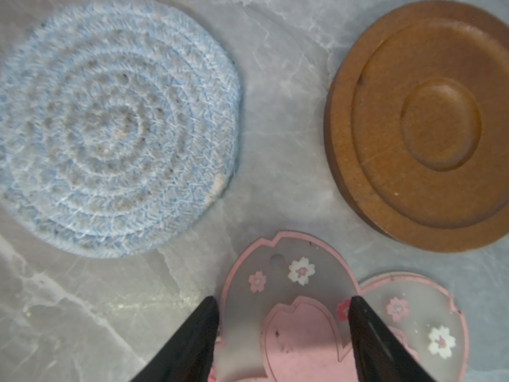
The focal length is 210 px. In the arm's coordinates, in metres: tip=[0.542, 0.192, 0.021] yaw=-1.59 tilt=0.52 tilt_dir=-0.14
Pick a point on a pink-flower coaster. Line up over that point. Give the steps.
Pink-flower coaster: pixel (289, 288)
Where the gripper would land: (284, 302)
Error right in the image ≈ 0.003 m
Error up in the image ≈ 0.006 m
Image right, in the arm's axes = (cos(yaw), sin(yaw)) = (cos(-1.59), sin(-1.59)) = (-0.019, -1.000)
Image up, in the arm's axes = (-sin(yaw), cos(yaw)) = (1.000, -0.019)
Move = error right × image right + error up × image up = 0.003 × (-0.019, -1.000) + 0.006 × (1.000, -0.019) = (0.006, -0.003) m
Target = tip + move = (0.542, 0.192) + (0.006, -0.003) = (0.548, 0.189) m
Length of the move = √(0.006² + (-0.003)²) = 0.007 m
Lined up already (within 0.02 m)? 0.007 < 0.02, so yes
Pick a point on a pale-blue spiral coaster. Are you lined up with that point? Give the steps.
Pale-blue spiral coaster: pixel (111, 122)
Where the gripper would land: (284, 302)
Error right in the image ≈ -0.075 m
Error up in the image ≈ 0.076 m
Image right, in the arm's axes = (cos(yaw), sin(yaw)) = (cos(-1.59), sin(-1.59)) = (-0.019, -1.000)
Image up, in the arm's axes = (-sin(yaw), cos(yaw)) = (1.000, -0.019)
Move = error right × image right + error up × image up = -0.075 × (-0.019, -1.000) + 0.076 × (1.000, -0.019) = (0.077, 0.074) m
Target = tip + move = (0.542, 0.192) + (0.077, 0.074) = (0.619, 0.266) m
Length of the move = √(0.077² + 0.074²) = 0.107 m
Lined up (within 0.02 m)? 0.107 ≥ 0.02, so no
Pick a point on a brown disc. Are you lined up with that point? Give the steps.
Brown disc: pixel (440, 118)
Where the gripper would land: (284, 302)
Error right in the image ≈ 0.074 m
Error up in the image ≈ 0.082 m
Image right, in the arm's axes = (cos(yaw), sin(yaw)) = (cos(-1.59), sin(-1.59)) = (-0.019, -1.000)
Image up, in the arm's axes = (-sin(yaw), cos(yaw)) = (1.000, -0.019)
Move = error right × image right + error up × image up = 0.074 × (-0.019, -1.000) + 0.082 × (1.000, -0.019) = (0.081, -0.076) m
Target = tip + move = (0.542, 0.192) + (0.081, -0.076) = (0.623, 0.116) m
Length of the move = √(0.081² + (-0.076)²) = 0.111 m
Lined up (within 0.02 m)? 0.111 ≥ 0.02, so no
